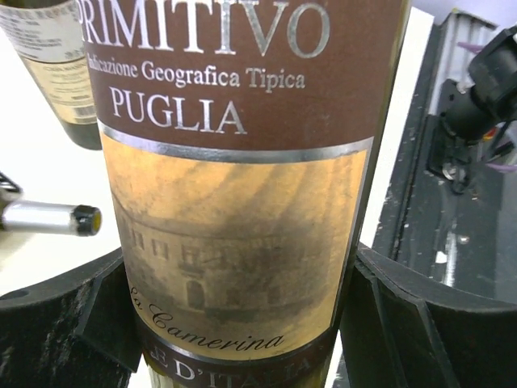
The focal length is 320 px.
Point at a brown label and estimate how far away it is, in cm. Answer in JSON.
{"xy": [223, 74], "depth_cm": 5.2}
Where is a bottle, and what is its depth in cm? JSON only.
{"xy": [42, 28], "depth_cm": 22.8}
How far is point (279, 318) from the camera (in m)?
0.079
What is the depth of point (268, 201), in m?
0.063
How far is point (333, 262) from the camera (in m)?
0.079
